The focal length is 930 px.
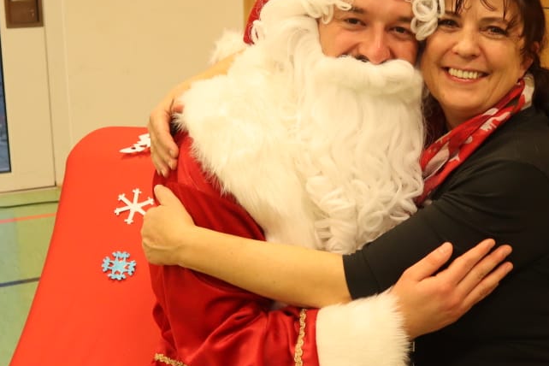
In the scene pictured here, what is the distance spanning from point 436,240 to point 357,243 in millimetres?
167

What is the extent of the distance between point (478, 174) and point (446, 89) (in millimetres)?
198

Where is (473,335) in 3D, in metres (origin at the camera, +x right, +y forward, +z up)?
(0.34, 1.58, -0.26)

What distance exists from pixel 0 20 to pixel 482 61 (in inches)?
165

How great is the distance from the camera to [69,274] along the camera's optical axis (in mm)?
2226

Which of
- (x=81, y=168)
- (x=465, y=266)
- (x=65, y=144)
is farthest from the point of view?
(x=65, y=144)

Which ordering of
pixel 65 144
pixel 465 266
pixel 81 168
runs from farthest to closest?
pixel 65 144 → pixel 81 168 → pixel 465 266

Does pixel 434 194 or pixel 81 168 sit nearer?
pixel 434 194

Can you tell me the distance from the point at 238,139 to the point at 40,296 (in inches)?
32.8

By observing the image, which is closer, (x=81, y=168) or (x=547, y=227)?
(x=547, y=227)

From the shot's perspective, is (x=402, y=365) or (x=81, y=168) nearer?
(x=402, y=365)

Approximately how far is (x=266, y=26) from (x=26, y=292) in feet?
8.34

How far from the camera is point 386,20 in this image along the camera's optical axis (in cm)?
168

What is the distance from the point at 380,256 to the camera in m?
1.52

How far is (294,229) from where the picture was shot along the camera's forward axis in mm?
1608

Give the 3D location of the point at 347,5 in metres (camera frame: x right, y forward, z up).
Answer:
(0.13, 1.67, 0.32)

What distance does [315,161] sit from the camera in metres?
1.62

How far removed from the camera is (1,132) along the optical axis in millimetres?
5482

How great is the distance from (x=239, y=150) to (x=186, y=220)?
153 millimetres

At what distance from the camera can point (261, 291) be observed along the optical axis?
1540 mm

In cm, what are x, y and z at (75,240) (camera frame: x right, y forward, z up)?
(-48, 228, -14)

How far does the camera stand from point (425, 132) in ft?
5.73

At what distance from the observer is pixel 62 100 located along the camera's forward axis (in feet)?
18.1
